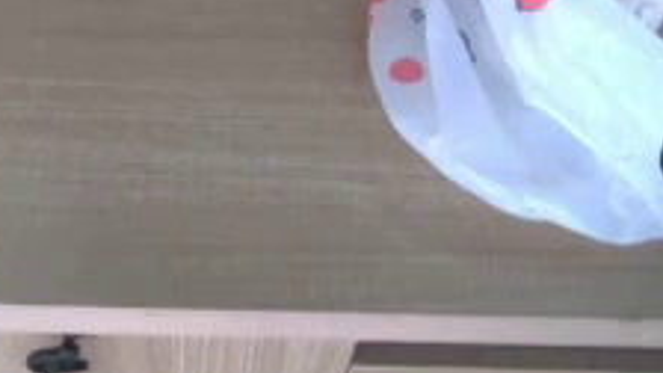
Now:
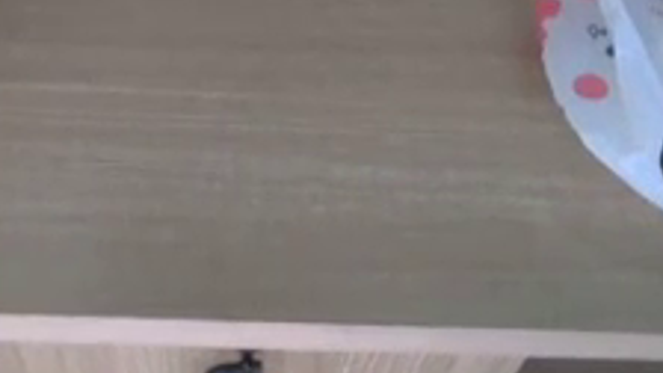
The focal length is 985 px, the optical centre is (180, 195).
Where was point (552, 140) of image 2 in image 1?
[375, 125]
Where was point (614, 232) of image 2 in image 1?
[431, 214]
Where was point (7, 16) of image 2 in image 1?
out of view
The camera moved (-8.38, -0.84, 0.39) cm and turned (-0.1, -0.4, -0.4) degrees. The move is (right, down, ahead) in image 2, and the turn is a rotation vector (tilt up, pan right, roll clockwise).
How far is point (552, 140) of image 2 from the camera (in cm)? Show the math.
Match in image 1: (375, 125)
Lens distortion: small
With the camera's turn undone = (375, 125) rotated by (0.1, 0.4, 0.4) degrees = (383, 125)
Parallax in x = 383 − 552 = -169 px
Pixels from centre = 383 − 180 = 203 px
Depth = (focal length × move right − pixels from centre × move ahead) / parallax = (985 × (-8.38) − 203 × 0.39) / (-169) = (-8254.3 − 79.17) / (-169) = -8333.47 / (-169) = 49.3 cm
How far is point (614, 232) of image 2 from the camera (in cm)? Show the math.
Match in image 1: (431, 214)
Lens distortion: small
With the camera's turn undone = (431, 214) rotated by (0.1, 0.4, 0.4) degrees = (438, 214)
Parallax in x = 438 − 614 = -176 px
Pixels from centre = 438 − 180 = 258 px
Depth = (focal length × move right − pixels from centre × move ahead) / parallax = (985 × (-8.38) − 258 × 0.39) / (-176) = (-8254.3 − 100.62) / (-176) = -8354.92 / (-176) = 47.5 cm
